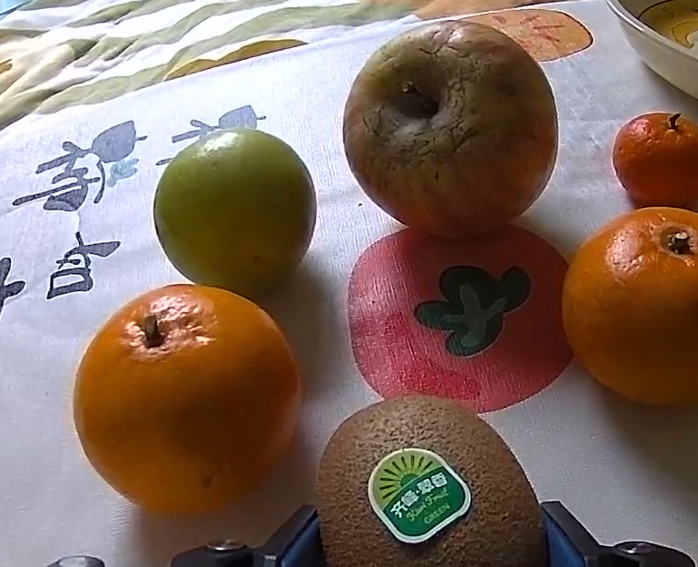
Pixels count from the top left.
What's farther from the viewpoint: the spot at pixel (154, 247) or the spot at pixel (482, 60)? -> the spot at pixel (154, 247)
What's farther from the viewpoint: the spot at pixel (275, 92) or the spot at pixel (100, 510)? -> the spot at pixel (275, 92)
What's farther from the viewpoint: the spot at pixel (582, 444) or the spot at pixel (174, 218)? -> the spot at pixel (174, 218)
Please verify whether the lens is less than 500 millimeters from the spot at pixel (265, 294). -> yep
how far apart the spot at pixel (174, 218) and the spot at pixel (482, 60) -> 107 millimeters
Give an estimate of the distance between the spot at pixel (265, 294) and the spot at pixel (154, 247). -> 64 millimeters
